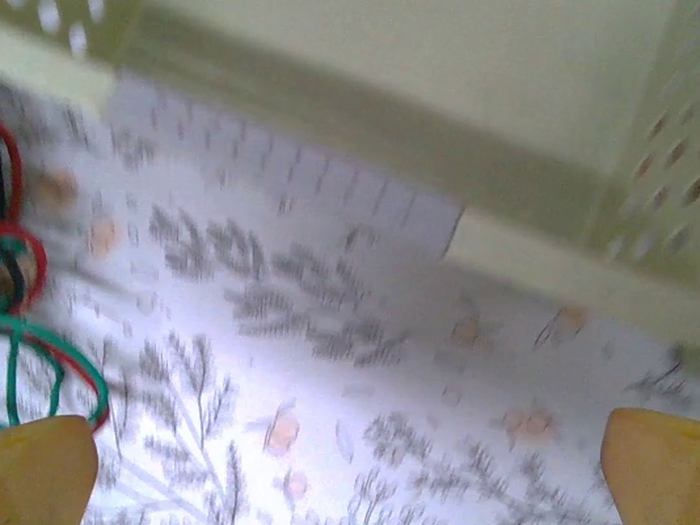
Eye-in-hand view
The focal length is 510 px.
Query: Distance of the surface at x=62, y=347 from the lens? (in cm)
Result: 17.5 cm, roughly.
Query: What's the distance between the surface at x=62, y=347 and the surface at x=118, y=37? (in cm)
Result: 11.9 cm or so.
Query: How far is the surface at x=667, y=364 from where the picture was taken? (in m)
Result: Somewhere near 0.184 m.
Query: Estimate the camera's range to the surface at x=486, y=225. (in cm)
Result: Roughly 10.4 cm from the viewpoint.
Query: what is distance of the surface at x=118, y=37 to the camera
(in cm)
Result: It's about 19.3 cm away.
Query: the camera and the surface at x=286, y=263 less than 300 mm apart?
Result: yes
